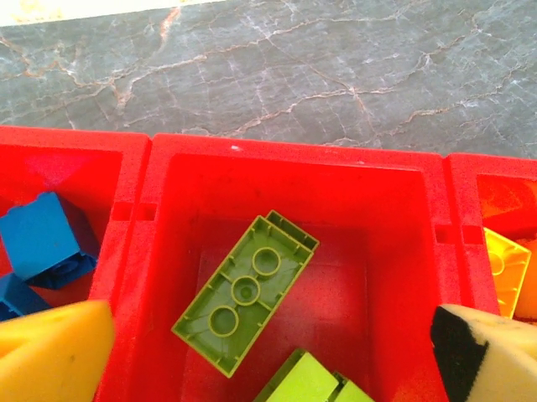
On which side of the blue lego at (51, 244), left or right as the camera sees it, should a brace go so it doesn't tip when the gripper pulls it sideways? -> right
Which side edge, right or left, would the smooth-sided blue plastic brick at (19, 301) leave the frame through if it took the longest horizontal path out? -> right
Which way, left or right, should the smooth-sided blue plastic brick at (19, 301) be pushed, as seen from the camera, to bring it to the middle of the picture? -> right
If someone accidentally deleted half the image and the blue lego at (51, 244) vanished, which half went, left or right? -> left
